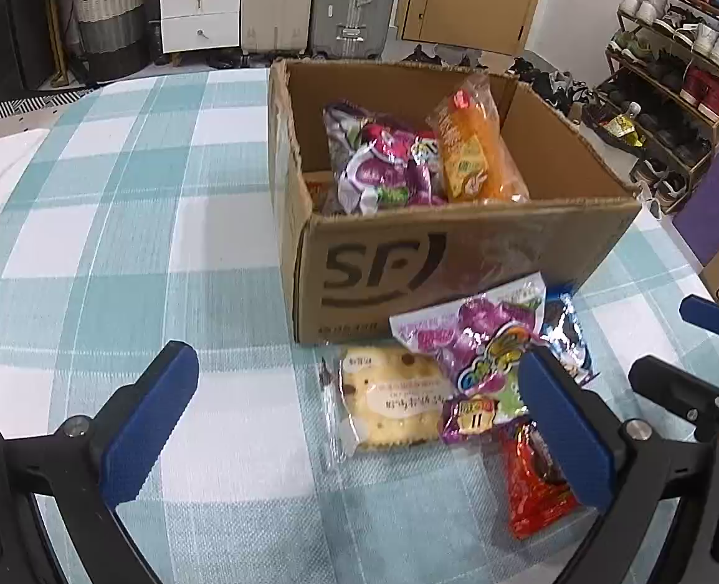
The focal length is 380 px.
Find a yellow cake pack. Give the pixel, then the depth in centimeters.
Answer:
[390, 399], 19.3 centimeters

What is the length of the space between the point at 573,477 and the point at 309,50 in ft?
5.78

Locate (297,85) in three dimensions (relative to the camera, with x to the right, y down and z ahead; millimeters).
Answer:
(-43, -139, 231)

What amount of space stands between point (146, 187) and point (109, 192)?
0.04 m

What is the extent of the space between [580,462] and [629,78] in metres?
1.98

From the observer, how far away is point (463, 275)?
0.19 m

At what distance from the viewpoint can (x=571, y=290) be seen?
0.751ft

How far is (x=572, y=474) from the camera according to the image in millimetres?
75

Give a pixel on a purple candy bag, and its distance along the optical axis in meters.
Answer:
[481,349], 0.172 meters

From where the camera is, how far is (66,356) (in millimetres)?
185

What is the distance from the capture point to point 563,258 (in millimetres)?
202

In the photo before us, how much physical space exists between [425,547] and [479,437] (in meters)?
0.07

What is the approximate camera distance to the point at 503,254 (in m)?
0.18

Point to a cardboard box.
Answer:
(431, 256)

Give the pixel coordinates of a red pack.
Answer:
(537, 480)

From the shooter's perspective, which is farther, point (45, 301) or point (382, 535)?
point (45, 301)

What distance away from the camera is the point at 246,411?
7.57 inches

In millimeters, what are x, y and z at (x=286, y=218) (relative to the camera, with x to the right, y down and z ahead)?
(-36, -36, 185)

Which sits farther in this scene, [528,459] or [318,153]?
[318,153]

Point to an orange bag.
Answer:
(471, 150)

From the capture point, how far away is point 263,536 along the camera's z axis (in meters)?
0.15

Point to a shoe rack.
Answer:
(680, 57)

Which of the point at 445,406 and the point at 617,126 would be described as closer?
the point at 445,406
